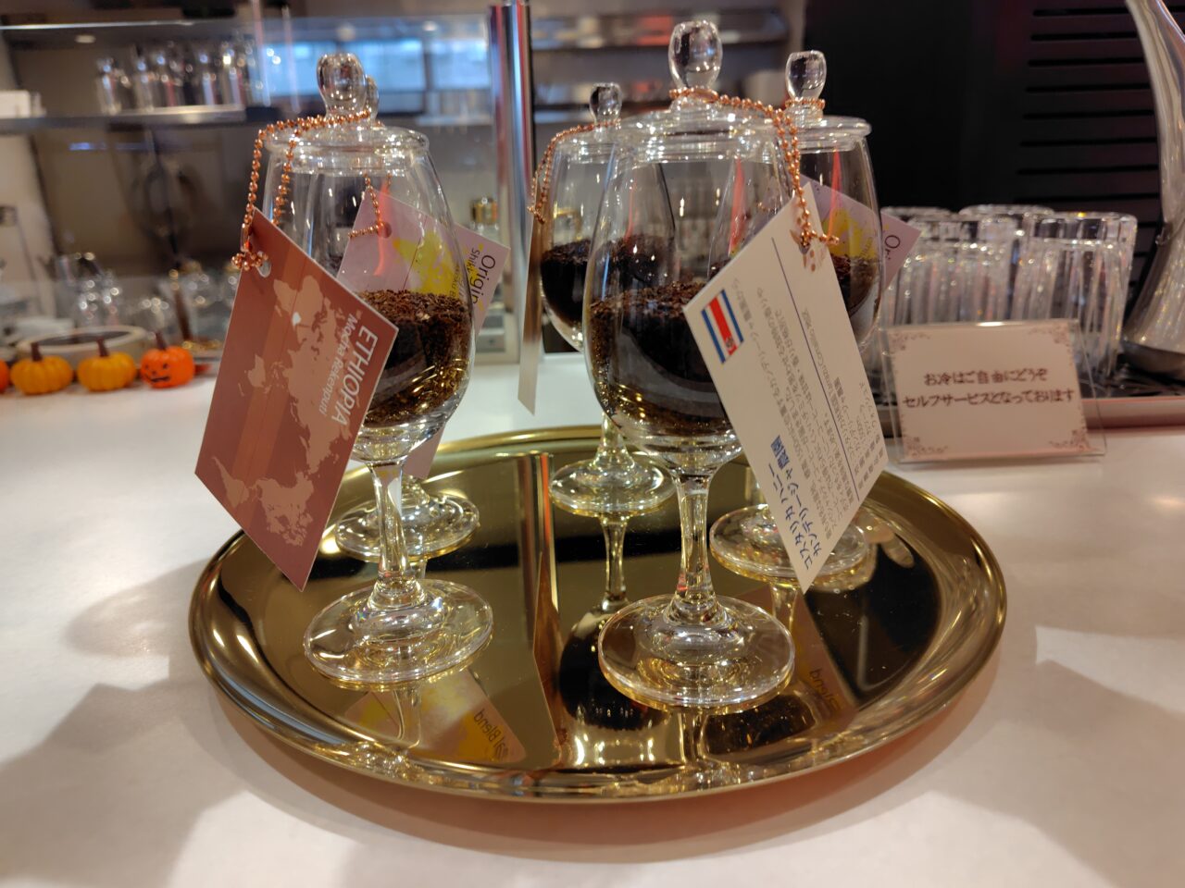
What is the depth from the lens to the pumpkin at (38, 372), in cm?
60.0
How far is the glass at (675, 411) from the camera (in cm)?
21.8
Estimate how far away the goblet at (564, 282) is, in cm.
34.6
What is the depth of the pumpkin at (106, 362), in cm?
60.3
